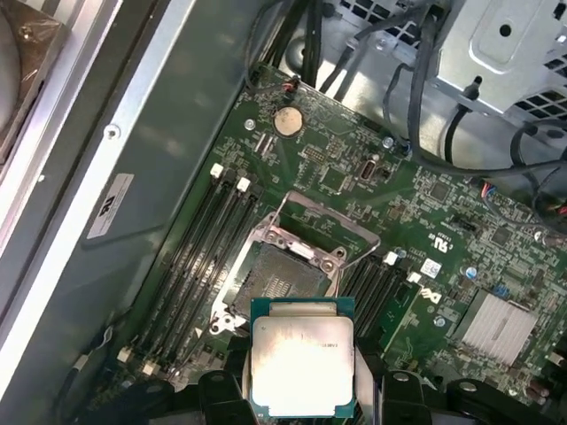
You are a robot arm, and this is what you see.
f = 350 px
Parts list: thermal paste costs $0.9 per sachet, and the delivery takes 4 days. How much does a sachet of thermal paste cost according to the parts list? A sachet of thermal paste costs $0.9.
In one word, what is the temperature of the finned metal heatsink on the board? Unknown
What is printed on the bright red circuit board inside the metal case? The circuit board is green, not red, and it has small white markings printed on it.
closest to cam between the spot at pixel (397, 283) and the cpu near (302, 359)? the cpu near (302, 359)
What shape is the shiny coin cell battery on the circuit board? The coin cell battery is round.
